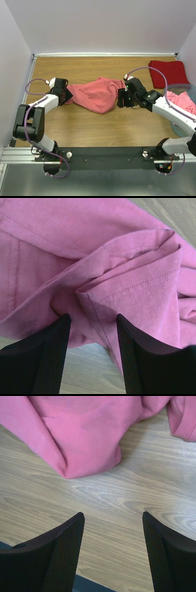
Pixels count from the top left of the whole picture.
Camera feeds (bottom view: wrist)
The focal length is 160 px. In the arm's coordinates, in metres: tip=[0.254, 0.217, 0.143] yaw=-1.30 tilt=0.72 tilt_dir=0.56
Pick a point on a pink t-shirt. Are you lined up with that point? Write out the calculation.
Pink t-shirt: pixel (80, 436)
Going straight down, the gripper lands at: (134, 492)
Error right in the image ≈ -0.077 m
Error up in the image ≈ 0.089 m
Image right, in the arm's axes = (cos(yaw), sin(yaw)) = (cos(-1.30), sin(-1.30)) = (0.267, -0.964)
Image up, in the arm's axes = (-sin(yaw), cos(yaw)) = (0.964, 0.267)
Move = error right · image right + error up · image up = -0.077 · (0.267, -0.964) + 0.089 · (0.964, 0.267) = (0.065, 0.098) m
Goal = tip + move = (0.254, 0.217) + (0.065, 0.098) = (0.319, 0.315) m
Length of the move = √(0.065² + 0.098²) = 0.118 m
Lined up (within 0.02 m)? 0.118 ≥ 0.02, so no
